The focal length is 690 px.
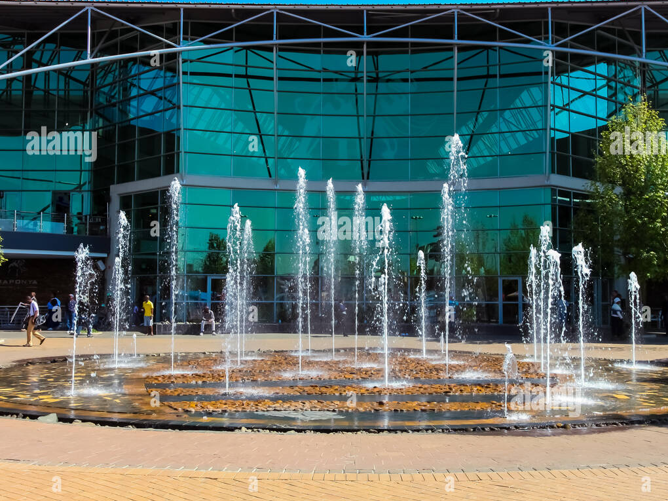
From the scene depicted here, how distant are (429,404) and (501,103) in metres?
23.4

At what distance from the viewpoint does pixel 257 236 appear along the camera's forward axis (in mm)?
31477

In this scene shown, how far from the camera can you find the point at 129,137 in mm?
33422

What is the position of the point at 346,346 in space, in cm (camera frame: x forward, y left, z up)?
(2258, -40, -316)

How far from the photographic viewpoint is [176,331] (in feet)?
97.0

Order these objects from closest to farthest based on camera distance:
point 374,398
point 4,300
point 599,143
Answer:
point 374,398
point 599,143
point 4,300

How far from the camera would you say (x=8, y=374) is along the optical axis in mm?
13477

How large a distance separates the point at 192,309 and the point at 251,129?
863 cm

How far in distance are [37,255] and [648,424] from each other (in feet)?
97.3

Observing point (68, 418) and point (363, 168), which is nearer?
point (68, 418)

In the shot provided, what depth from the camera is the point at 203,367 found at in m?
15.1

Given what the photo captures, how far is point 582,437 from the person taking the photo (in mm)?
7497

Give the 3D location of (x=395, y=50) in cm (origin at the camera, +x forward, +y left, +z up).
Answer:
(3276, -296, 955)

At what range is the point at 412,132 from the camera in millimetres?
31777

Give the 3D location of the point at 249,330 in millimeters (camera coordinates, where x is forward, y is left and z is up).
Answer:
(30486, 3756, -3547)

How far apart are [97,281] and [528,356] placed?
22.7m

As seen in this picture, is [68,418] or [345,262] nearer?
[68,418]

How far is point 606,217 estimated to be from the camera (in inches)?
1049

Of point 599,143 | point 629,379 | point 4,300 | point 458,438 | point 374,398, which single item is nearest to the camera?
point 458,438

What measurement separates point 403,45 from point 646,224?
1426cm

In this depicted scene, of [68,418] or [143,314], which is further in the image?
[143,314]

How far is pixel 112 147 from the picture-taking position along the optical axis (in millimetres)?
34479

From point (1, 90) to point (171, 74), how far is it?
38.1 ft
